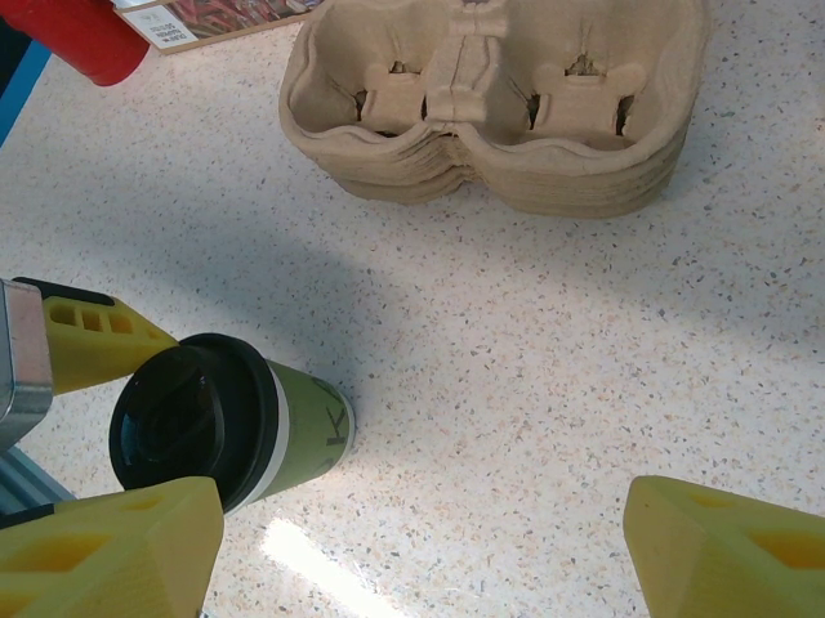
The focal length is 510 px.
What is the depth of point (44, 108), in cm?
56.6
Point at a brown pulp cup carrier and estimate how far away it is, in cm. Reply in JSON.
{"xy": [554, 102], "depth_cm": 27.1}
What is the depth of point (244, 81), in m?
0.457
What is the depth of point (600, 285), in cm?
30.0
